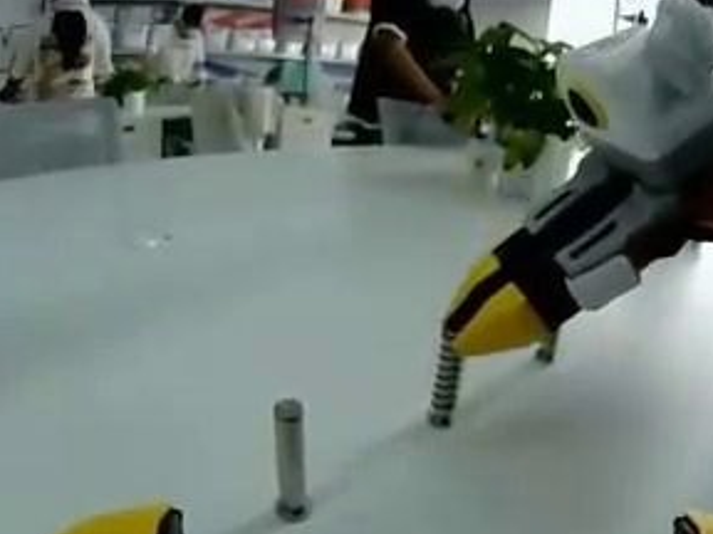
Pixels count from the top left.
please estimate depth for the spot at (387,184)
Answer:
0.990 metres
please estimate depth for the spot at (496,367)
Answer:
0.350 metres
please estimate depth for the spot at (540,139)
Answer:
0.855 metres
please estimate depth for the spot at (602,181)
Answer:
0.251 metres
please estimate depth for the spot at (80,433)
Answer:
0.254 metres
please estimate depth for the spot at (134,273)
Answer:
0.484 metres
